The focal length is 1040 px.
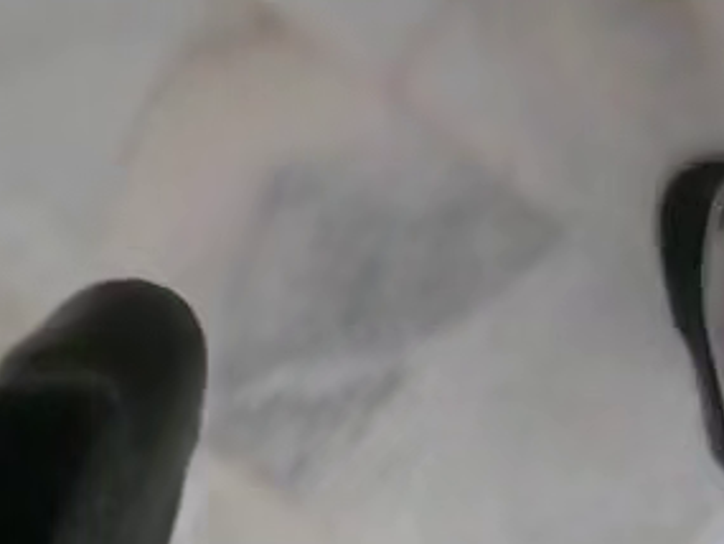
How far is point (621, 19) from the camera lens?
0.561m

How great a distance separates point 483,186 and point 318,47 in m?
0.124

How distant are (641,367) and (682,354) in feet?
0.079

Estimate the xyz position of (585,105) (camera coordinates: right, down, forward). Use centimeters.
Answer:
(12.6, -9.3, 57.0)

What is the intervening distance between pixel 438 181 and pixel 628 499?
0.214m

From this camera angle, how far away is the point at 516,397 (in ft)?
1.948

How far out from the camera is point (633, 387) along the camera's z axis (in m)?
0.578

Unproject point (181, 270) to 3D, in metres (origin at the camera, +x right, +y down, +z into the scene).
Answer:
(-0.106, 0.000, 0.630)

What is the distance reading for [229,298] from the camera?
0.626 metres

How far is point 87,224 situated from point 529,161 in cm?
26.8

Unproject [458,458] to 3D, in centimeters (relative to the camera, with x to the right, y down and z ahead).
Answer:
(5.8, 11.0, 60.5)

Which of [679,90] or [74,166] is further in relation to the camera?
[74,166]

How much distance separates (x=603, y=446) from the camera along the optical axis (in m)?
0.585

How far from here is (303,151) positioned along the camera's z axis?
1.990 ft

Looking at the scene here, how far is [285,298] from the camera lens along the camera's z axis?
0.618 meters

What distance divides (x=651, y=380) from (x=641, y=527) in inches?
3.44

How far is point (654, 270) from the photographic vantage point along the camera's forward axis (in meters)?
0.570

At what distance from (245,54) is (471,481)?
0.925 ft

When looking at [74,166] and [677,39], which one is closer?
[677,39]

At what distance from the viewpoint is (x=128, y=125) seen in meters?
0.627
